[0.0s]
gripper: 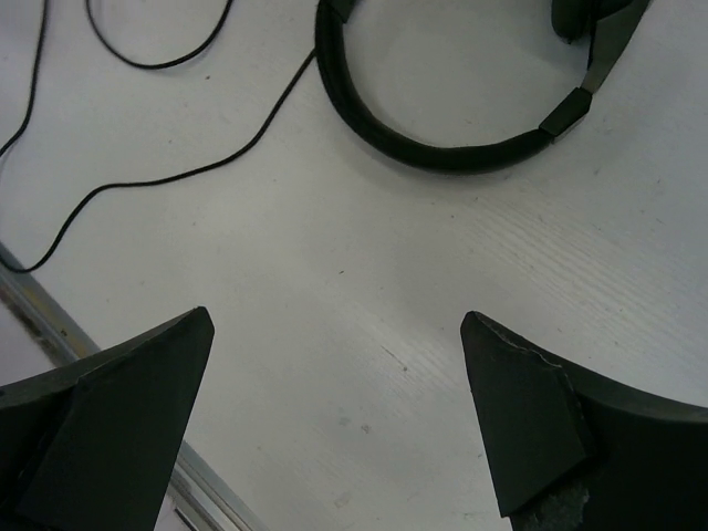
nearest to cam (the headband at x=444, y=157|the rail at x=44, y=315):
headband
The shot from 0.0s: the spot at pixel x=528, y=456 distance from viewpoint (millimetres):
97
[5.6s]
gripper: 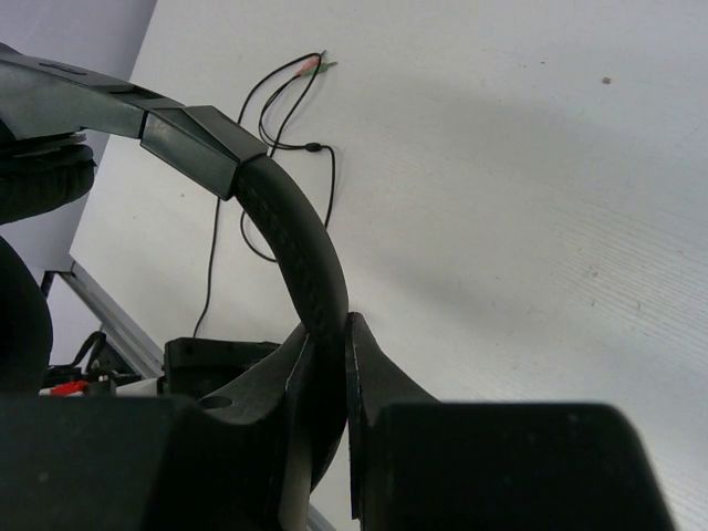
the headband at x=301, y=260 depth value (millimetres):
108
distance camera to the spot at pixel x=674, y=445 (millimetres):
302
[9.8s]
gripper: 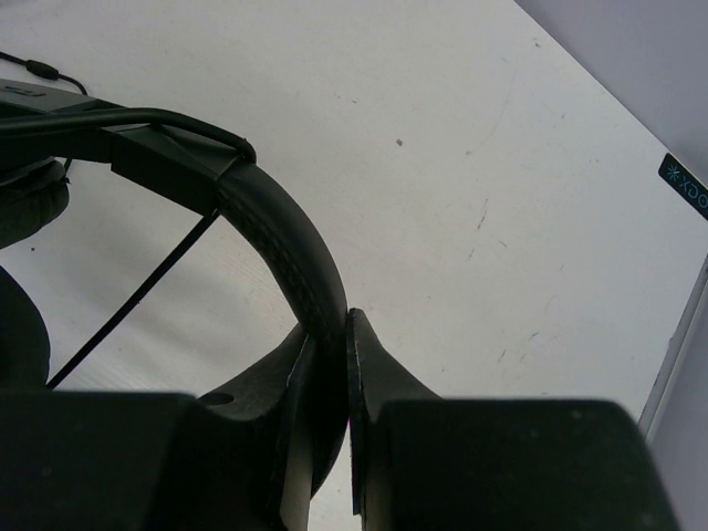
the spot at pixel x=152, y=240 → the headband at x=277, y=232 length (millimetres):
275
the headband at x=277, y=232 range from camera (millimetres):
105
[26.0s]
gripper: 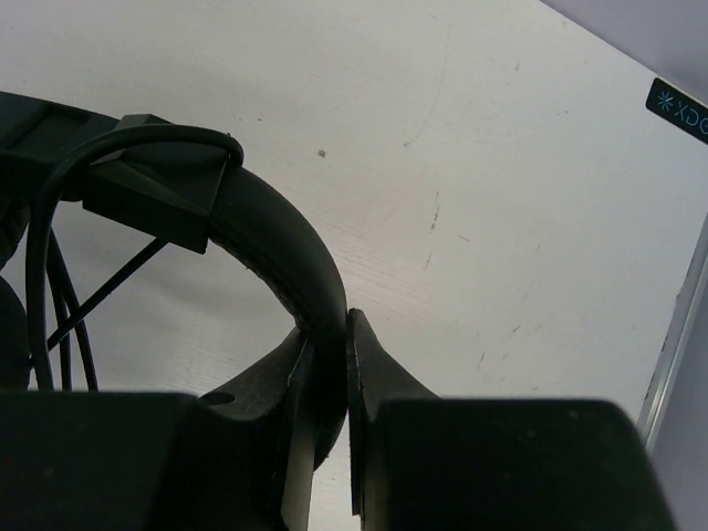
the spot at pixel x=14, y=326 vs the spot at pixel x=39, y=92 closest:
spot at pixel x=14, y=326
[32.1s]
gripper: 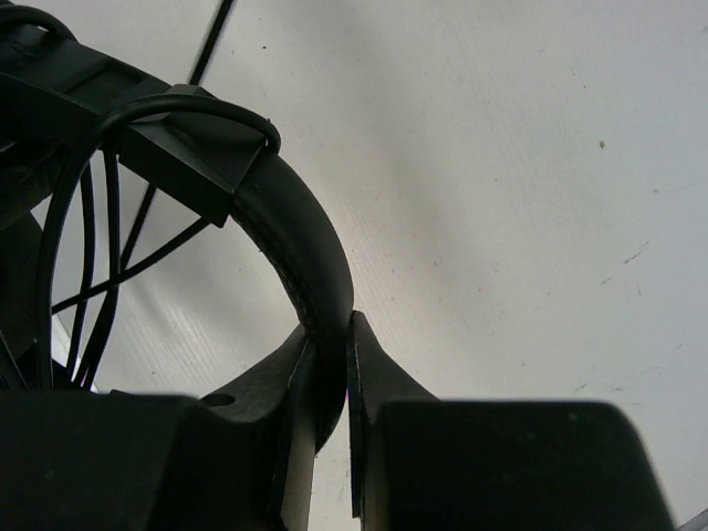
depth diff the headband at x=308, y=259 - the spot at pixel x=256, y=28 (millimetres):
-234
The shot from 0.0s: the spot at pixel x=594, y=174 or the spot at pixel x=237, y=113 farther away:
spot at pixel x=237, y=113
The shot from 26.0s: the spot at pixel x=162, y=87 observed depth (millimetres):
328
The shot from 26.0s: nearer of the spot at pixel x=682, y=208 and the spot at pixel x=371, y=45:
spot at pixel x=371, y=45
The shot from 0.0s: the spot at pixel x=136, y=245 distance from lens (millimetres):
337
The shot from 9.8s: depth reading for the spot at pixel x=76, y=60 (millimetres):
334
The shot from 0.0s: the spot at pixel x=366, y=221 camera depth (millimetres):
280
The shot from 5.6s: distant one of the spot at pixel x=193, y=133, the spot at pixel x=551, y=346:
spot at pixel x=551, y=346
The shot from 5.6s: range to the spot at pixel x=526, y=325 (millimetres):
363
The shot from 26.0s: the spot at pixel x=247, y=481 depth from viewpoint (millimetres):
54
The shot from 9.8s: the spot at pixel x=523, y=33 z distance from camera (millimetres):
461
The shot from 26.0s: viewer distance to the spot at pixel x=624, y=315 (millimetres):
426
